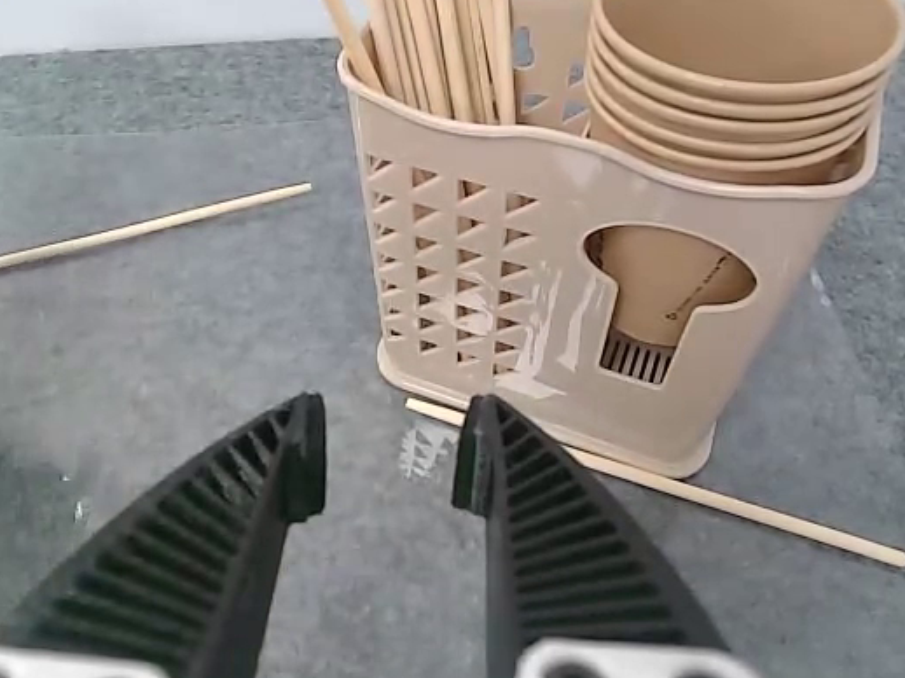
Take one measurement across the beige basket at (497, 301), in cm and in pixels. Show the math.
Real size ≈ 13.6 cm
Edge pixels: (355, 135), (780, 309)
Apparent size = √((780 − 355)² + (309 − 135)²) = 459 px
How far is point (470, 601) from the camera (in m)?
0.286
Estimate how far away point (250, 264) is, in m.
0.395
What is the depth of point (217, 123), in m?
0.467
